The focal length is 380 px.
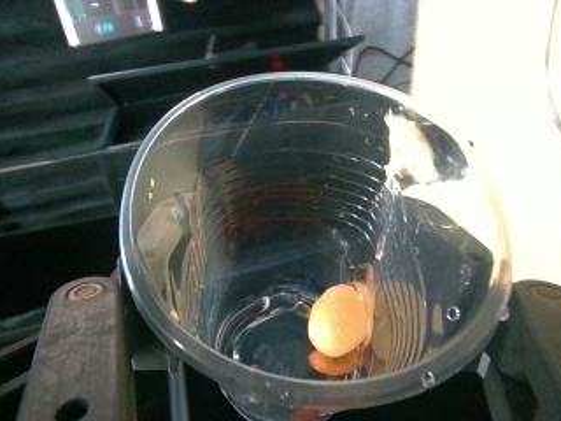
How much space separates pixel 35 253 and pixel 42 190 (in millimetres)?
936

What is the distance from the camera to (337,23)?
6.081ft

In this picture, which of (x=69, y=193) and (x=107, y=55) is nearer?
(x=107, y=55)

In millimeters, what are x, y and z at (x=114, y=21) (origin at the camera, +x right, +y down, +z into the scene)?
(-742, -844, 1641)

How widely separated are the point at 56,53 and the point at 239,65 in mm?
996

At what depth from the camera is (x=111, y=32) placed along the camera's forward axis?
1655mm

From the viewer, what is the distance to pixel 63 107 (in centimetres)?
185.0

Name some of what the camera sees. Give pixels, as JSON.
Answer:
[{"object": "clear cup", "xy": [316, 237]}]

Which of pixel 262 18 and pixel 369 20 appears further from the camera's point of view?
pixel 262 18

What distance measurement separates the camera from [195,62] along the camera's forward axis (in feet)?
4.682

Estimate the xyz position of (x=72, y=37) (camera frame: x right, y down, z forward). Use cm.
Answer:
(-92.9, -77.3, 162.6)

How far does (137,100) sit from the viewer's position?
1.801m

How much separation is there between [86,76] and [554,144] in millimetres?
2014

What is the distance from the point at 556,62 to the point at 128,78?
5.217 feet

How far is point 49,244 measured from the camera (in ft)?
3.983

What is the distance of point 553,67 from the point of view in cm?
13.0

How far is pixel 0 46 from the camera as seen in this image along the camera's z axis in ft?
5.501
